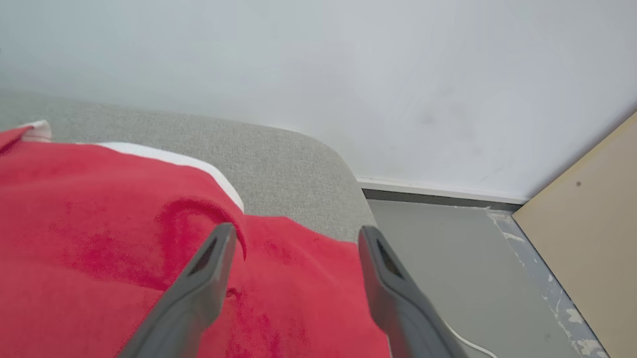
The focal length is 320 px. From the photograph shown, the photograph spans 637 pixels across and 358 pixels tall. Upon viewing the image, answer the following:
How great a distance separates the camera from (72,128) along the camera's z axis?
27.4 centimetres

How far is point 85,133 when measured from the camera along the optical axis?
276 millimetres

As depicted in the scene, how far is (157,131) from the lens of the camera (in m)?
0.311

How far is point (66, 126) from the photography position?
27.4 cm
